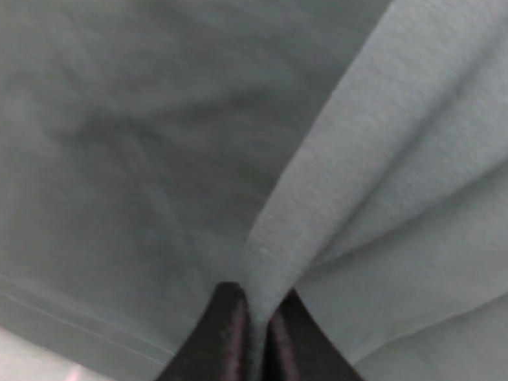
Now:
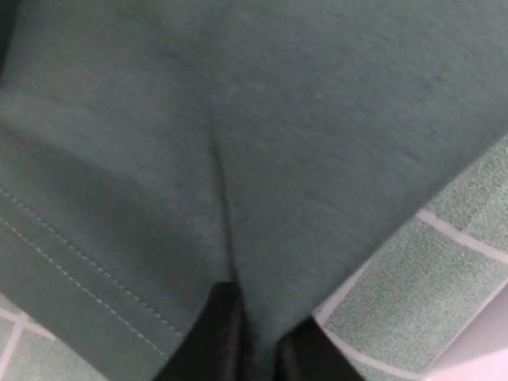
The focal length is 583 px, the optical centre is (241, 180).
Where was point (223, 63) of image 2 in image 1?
out of view
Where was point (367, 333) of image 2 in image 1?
out of view
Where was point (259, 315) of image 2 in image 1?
on the gripper
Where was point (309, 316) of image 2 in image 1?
on the gripper
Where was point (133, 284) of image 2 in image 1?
out of view
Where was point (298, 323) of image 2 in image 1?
on the gripper
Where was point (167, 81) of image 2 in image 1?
out of view
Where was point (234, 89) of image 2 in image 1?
out of view
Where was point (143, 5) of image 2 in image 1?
out of view
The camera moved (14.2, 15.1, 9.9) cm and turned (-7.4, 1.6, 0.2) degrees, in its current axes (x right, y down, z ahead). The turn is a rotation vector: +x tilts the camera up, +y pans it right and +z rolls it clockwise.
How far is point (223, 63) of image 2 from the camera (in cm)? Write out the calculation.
In image 1: out of view, so can't triangulate
Depth ≈ 12.8 cm
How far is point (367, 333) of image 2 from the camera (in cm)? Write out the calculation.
In image 1: out of view, so can't triangulate
Depth ≈ 17.2 cm
